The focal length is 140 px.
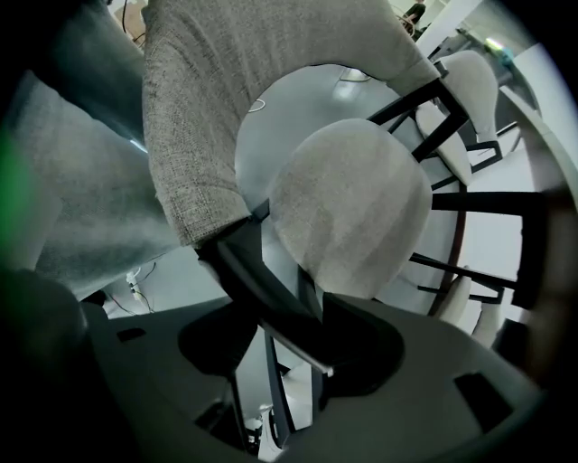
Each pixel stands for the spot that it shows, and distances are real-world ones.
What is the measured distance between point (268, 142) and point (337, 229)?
2.174ft

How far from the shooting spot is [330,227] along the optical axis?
0.256 metres

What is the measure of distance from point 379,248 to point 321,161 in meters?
0.219

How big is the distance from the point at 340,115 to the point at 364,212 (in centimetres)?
86.7

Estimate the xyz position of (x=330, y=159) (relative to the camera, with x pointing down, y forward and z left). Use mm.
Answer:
(-145, 265, -83)

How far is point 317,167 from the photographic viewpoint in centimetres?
26.4

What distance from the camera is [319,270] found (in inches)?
9.88

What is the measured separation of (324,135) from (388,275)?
1.122 feet

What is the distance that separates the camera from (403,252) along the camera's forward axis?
0.251 m

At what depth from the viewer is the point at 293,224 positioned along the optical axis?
0.258m

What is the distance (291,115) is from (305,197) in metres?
0.763

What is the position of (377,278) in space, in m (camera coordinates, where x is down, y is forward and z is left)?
(0.107, 0.249, -0.182)

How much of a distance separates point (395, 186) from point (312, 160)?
7.96 inches

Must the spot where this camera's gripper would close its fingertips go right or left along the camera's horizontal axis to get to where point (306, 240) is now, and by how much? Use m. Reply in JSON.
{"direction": "right", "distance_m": 0.037}

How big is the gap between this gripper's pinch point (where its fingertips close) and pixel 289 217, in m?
0.170

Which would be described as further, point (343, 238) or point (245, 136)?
point (245, 136)

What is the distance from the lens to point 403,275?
82.0cm

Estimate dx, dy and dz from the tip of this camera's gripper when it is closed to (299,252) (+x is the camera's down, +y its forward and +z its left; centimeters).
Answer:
(-0.6, 14.7, -2.3)

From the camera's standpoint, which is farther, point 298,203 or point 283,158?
point 283,158

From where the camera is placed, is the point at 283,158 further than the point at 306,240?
Yes

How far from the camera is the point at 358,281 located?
0.816ft

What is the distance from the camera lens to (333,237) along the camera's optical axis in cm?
25.5

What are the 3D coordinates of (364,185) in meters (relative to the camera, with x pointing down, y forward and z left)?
(-0.089, 0.262, -0.156)

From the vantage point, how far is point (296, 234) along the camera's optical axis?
0.257 metres
